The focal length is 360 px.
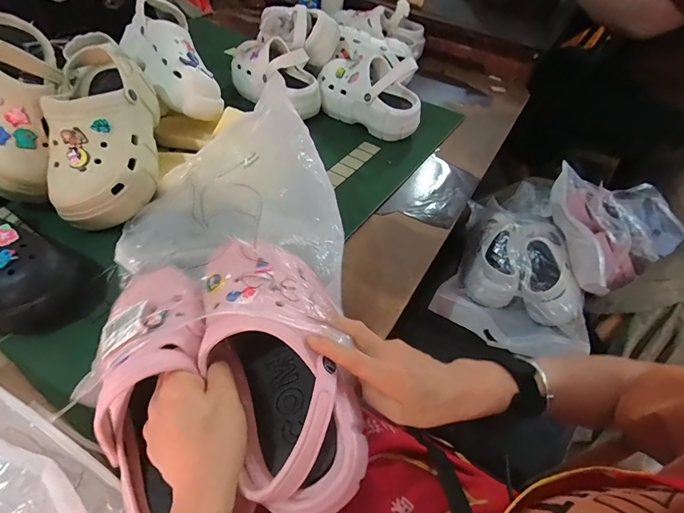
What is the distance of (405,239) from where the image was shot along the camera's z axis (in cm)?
56.6

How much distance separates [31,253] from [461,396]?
1.582 ft

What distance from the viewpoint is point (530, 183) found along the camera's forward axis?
1.194 metres

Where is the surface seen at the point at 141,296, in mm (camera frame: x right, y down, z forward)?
(-195, 39, 351)

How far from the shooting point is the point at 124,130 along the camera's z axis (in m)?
0.499

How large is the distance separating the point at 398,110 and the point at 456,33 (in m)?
0.519

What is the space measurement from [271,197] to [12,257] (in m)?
0.293

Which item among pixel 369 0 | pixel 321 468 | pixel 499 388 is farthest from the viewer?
pixel 369 0

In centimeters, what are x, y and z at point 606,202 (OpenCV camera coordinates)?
(56.6, -11.6, 77.0)

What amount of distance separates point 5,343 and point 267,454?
0.362 m

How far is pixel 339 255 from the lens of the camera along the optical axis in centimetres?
38.4

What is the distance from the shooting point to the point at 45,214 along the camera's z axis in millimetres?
522

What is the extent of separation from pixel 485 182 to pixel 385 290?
1308 millimetres

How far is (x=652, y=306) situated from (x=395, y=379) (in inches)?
25.53

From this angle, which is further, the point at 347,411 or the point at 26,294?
the point at 26,294

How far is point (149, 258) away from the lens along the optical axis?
0.400 meters

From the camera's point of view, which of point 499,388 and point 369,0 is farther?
point 369,0

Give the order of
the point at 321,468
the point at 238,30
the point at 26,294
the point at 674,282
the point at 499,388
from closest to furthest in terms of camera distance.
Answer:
the point at 321,468 < the point at 499,388 < the point at 26,294 < the point at 674,282 < the point at 238,30

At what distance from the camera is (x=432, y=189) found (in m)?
0.652

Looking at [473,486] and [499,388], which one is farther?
[473,486]

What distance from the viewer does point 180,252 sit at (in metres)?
0.383

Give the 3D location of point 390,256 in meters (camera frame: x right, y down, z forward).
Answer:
(0.072, 0.000, 0.543)

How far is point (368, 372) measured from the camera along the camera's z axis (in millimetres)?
286
